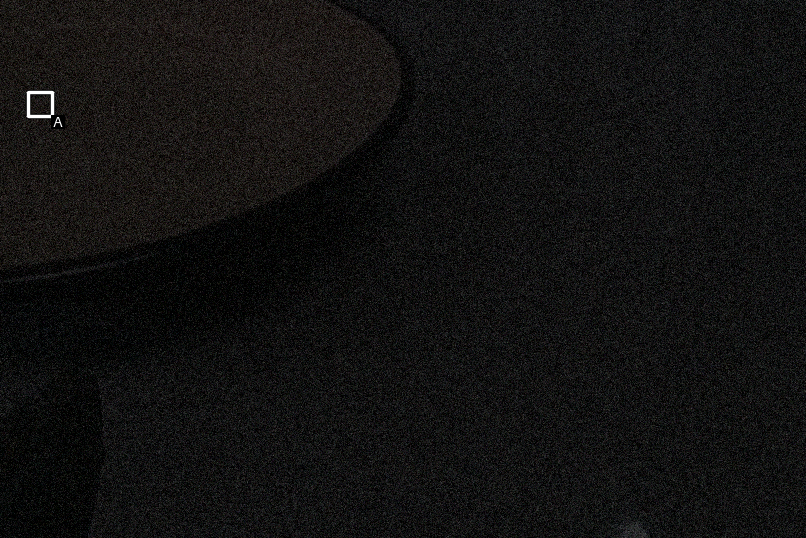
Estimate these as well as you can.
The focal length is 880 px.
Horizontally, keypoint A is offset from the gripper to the left.
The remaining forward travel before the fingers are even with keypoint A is 22.0 centimetres.
